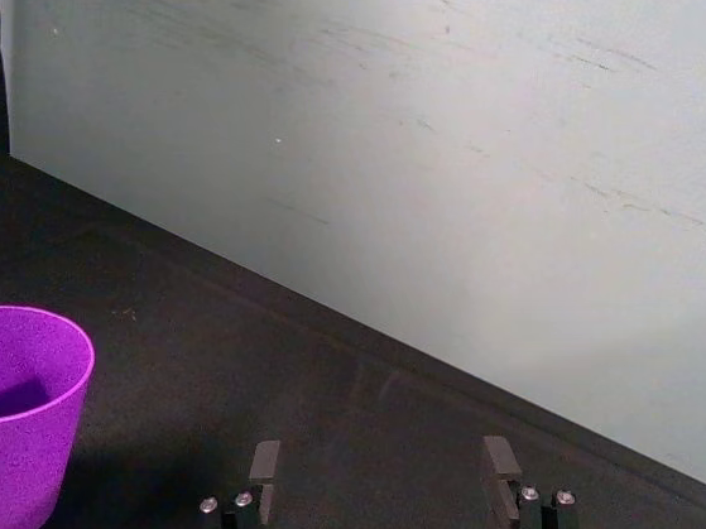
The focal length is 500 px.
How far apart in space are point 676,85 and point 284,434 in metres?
0.560

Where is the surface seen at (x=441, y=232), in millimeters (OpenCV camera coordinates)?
(122, -43, 692)

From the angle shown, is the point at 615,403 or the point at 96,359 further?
the point at 615,403

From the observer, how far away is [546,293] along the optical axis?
0.675 m

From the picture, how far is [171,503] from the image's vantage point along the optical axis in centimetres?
24.1

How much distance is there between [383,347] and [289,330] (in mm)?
79

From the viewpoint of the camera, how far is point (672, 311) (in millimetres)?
632

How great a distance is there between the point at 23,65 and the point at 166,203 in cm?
32.8

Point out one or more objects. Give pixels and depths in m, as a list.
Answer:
- cup (8, 424): 0.153 m

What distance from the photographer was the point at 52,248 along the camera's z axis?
38.5 cm

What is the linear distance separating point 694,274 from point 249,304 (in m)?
0.545

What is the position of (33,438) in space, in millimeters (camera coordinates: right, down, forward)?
(-107, 59, 164)

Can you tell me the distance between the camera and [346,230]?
73.5 cm

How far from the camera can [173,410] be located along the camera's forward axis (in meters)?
0.288

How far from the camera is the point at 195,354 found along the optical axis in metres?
0.334

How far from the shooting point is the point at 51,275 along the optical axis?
0.357 metres

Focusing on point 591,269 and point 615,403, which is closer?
point 591,269

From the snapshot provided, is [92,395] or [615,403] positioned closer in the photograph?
[92,395]
